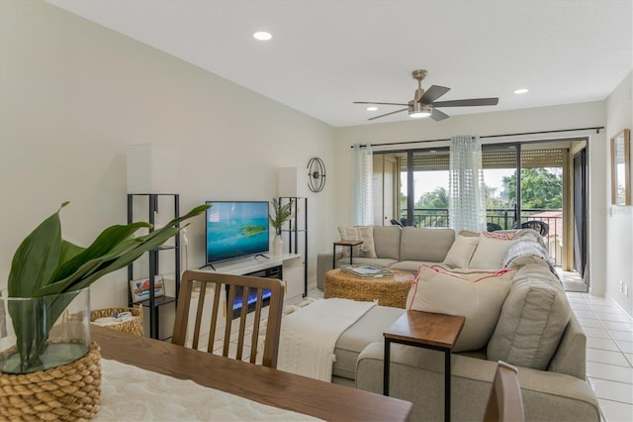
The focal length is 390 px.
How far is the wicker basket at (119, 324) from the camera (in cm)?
286.3
